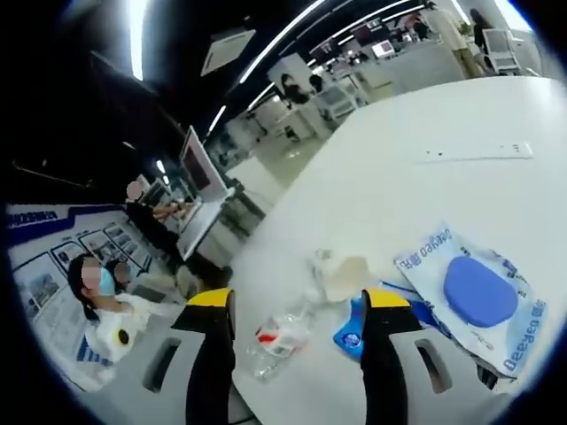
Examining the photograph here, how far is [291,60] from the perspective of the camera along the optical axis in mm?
3072

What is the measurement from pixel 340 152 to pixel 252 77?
440.2 cm

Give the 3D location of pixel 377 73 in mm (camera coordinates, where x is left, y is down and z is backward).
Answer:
(-2118, -3379, -3445)

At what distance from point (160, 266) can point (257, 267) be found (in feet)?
12.813

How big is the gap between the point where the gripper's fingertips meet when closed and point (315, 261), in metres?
0.142

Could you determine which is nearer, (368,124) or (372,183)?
(372,183)

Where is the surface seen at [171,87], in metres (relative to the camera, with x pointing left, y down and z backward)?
(2.235, -2.203, -2.342)

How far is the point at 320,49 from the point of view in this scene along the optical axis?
8.278 feet

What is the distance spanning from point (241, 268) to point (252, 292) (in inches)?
4.80

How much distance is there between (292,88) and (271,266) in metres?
3.650

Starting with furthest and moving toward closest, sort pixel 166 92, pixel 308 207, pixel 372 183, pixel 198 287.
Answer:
pixel 166 92 → pixel 198 287 → pixel 308 207 → pixel 372 183

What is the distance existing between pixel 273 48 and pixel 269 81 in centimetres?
90.5

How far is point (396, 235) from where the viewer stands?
0.268 meters

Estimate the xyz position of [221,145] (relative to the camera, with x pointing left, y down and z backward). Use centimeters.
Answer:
(197.4, -168.5, -463.9)

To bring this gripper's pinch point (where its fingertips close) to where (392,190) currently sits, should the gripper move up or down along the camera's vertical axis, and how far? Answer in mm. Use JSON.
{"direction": "up", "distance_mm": 89}

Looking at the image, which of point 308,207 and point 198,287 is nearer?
point 308,207

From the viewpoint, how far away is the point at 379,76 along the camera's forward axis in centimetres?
348.9

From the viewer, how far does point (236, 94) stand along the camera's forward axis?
390.3cm

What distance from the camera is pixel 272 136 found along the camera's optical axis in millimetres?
4551

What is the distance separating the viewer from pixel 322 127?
3.461 m

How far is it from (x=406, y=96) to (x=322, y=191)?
2.174 ft

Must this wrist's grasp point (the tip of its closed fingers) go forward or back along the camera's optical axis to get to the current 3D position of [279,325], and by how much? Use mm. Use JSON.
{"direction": "forward", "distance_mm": 90}

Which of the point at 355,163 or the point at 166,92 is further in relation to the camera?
the point at 166,92

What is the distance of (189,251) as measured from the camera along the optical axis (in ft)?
1.488

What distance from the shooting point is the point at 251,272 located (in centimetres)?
45.8

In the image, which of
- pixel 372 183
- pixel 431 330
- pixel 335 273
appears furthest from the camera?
pixel 372 183

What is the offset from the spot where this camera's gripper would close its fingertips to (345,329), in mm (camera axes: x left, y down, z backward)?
(-52, 92, -56)
